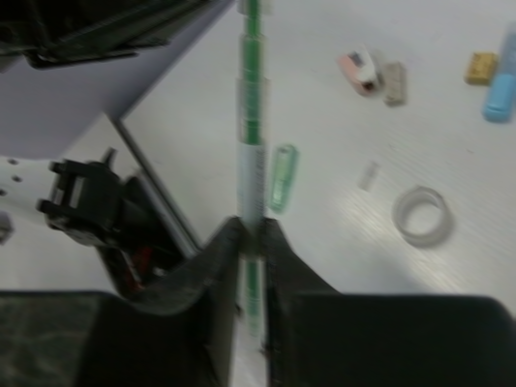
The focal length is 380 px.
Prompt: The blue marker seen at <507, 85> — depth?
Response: 35.9 centimetres

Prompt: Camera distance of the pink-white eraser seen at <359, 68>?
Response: 44.4 centimetres

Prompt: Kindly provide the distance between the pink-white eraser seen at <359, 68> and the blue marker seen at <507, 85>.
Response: 15.6 centimetres

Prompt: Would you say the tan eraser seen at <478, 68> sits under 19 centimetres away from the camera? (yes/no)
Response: no

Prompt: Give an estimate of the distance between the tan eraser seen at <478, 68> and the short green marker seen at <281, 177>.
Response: 24.2 centimetres

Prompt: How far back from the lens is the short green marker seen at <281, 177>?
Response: 45.4 centimetres

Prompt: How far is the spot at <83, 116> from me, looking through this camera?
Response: 70.5 centimetres

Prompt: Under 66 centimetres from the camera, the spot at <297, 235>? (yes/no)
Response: yes

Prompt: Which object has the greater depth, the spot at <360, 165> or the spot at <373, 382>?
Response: the spot at <360, 165>

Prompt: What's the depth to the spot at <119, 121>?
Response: 74.8 centimetres

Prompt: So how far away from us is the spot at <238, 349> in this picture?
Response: 40.6 centimetres

